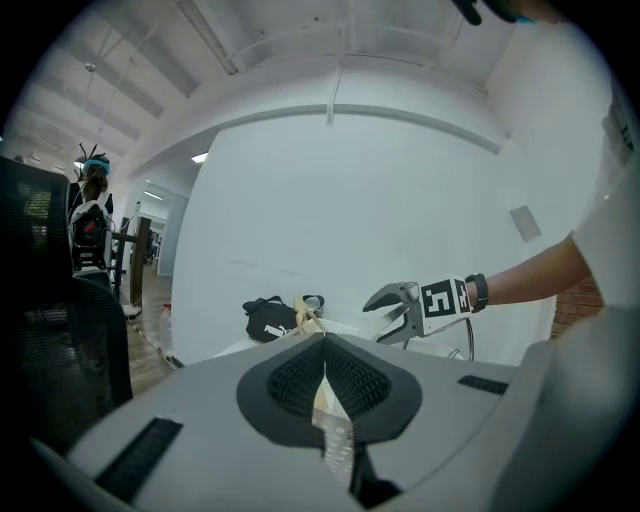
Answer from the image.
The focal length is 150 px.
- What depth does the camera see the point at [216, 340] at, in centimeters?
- 76.3cm.
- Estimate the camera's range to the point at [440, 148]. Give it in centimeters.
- 65.0cm.
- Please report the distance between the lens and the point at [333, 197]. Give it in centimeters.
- 72.1cm.
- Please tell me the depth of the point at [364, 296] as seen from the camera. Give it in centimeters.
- 66.0cm.
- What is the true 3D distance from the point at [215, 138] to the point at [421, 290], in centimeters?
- 169.3cm.
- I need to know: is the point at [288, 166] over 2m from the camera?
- No.
